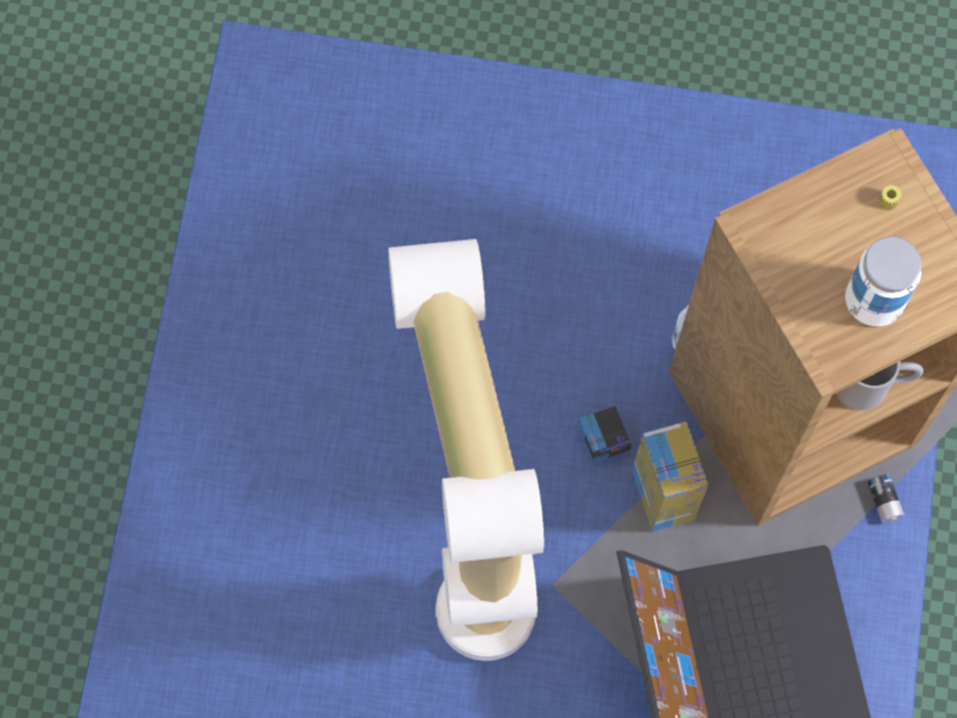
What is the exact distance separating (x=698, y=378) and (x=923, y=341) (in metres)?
0.499

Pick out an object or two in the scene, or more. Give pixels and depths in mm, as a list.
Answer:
- battery (885,499): 3337 mm
- gear (892,194): 2905 mm

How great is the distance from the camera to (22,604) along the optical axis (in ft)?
13.439

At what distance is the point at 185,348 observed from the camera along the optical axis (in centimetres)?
342.0

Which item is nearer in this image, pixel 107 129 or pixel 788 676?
pixel 788 676

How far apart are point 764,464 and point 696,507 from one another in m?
0.144

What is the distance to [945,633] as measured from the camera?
412.1cm

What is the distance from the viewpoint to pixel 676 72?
4468 mm

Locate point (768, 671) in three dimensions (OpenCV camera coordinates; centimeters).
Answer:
(39.4, 42.5, 327.0)

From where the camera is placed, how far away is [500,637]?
3255 mm

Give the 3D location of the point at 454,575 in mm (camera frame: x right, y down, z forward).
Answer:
(-31, 280, 3097)

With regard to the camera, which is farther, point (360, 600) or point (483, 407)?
point (360, 600)

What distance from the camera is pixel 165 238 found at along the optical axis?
4329 millimetres

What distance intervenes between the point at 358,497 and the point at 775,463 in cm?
59.9

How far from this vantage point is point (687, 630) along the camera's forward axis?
3274 millimetres

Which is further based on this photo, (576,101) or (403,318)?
(576,101)

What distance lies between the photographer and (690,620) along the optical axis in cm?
329.3

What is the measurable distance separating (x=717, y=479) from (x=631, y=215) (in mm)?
415
